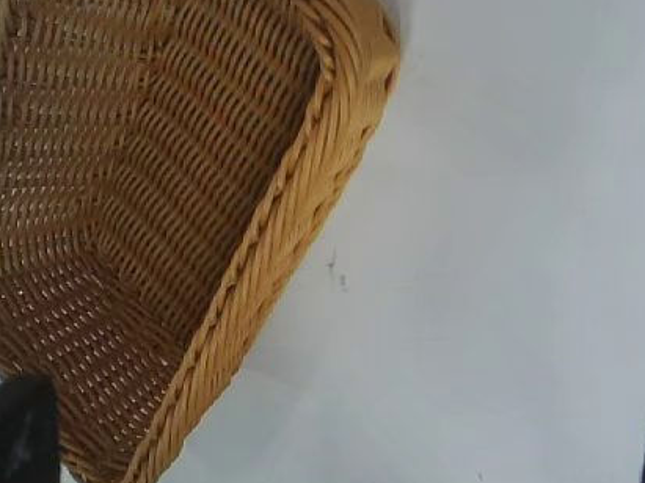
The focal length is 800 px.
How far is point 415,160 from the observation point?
315mm

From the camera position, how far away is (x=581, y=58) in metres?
0.27

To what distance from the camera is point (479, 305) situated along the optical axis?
1.029 ft

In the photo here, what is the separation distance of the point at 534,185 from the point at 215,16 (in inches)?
6.57

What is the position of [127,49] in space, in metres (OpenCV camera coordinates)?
(-0.091, -0.091, 0.375)

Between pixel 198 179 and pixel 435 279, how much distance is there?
0.14m

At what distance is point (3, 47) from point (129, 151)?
88 millimetres

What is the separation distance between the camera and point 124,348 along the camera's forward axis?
0.41m

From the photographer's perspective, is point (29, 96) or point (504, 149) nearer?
point (504, 149)

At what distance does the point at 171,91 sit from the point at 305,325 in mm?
131

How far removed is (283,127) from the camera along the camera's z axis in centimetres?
35.1

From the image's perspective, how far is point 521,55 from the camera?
0.915ft

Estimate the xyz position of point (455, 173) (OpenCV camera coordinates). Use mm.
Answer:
(53, -27, 306)

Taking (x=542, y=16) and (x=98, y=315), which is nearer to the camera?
(x=542, y=16)

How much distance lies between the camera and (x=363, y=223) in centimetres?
33.8

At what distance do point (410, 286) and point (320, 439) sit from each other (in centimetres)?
10.4

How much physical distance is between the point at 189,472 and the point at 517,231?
264 millimetres

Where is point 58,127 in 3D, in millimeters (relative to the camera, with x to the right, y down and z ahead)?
(-126, -55, 383)

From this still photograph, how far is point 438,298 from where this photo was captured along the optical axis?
0.33 m

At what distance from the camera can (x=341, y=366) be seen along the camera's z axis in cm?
36.6

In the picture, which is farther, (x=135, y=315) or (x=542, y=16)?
(x=135, y=315)
